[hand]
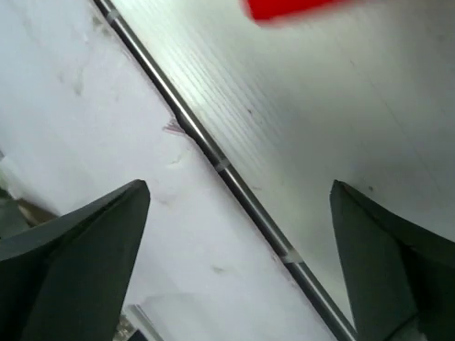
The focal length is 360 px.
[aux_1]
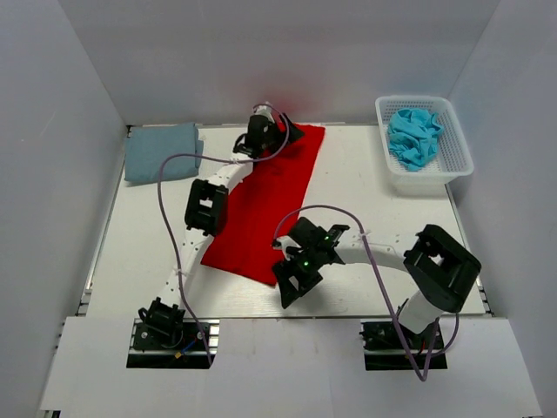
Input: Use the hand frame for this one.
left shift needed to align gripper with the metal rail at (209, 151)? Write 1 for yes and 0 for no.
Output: 1
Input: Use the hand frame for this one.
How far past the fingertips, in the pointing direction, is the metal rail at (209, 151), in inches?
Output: 1.5 inches
